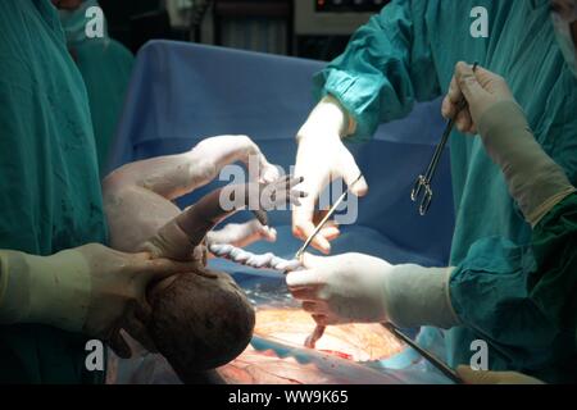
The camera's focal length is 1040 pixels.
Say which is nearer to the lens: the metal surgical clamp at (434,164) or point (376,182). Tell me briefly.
Should be the metal surgical clamp at (434,164).

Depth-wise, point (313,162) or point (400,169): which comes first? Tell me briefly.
Point (313,162) is closer to the camera.

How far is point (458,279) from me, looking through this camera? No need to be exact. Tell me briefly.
About 1.1 meters from the camera.

